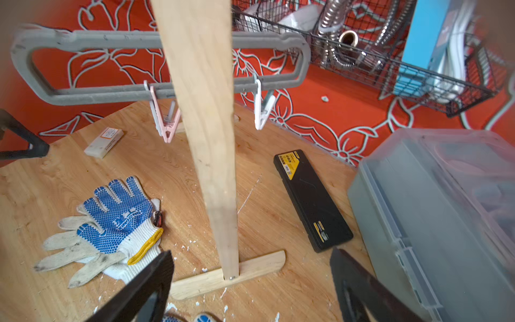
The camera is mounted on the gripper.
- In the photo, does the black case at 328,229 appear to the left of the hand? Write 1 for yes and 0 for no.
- 0
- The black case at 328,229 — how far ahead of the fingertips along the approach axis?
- About 0.222 metres
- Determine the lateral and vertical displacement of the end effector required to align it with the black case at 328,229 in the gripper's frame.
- Right 0.163 metres, down 0.218 metres
